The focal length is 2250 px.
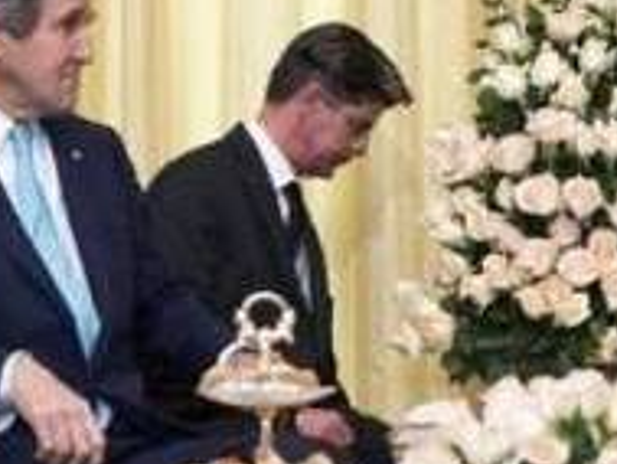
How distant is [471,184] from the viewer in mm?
4281

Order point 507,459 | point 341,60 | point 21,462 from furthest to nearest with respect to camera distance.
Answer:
point 341,60
point 21,462
point 507,459

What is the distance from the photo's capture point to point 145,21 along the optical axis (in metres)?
5.54

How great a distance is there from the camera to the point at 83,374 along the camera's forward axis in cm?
400

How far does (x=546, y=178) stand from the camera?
418 centimetres

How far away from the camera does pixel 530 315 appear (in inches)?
165

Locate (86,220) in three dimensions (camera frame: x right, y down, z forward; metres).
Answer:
(-0.39, -0.02, 4.11)

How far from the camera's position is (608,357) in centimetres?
421

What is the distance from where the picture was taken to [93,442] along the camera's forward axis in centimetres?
362

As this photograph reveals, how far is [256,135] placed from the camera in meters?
4.84

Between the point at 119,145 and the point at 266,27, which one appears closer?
the point at 119,145

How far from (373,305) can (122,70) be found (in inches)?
32.7

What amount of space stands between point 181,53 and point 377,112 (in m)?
0.86

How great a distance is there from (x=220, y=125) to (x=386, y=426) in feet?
3.14

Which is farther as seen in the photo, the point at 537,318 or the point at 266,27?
the point at 266,27

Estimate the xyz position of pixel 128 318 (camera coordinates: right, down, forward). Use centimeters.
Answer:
(-32, 16, 411)

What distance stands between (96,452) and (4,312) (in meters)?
0.40

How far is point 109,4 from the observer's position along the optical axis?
5568mm

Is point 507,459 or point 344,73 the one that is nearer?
point 507,459

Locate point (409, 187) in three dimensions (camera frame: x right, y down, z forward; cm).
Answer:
(25, -11, 553)

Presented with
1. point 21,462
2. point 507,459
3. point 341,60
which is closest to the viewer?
point 507,459

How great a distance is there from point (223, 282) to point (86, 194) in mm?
598

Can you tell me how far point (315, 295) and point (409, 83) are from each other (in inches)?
33.5
